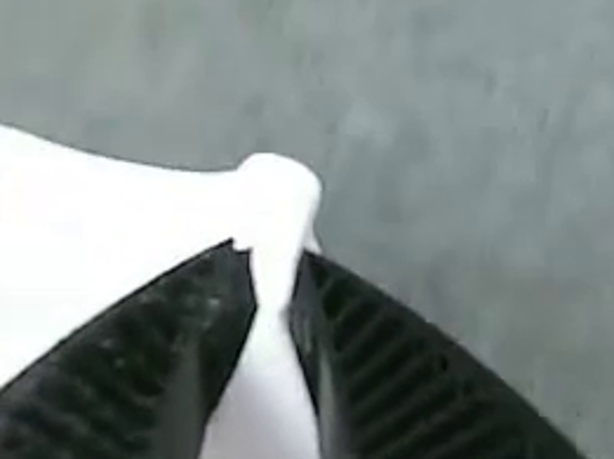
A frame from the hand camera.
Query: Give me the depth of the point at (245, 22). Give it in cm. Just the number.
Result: 33.2
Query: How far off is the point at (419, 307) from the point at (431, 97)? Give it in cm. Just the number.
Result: 6.8
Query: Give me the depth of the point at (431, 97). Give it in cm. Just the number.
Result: 34.4
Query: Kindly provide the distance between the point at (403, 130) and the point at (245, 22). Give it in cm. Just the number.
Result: 6.1
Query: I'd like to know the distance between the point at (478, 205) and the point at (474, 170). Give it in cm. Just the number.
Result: 1.2
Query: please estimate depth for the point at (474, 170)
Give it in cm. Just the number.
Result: 34.4
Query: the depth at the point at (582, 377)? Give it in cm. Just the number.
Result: 34.3
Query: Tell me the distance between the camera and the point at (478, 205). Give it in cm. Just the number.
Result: 34.3
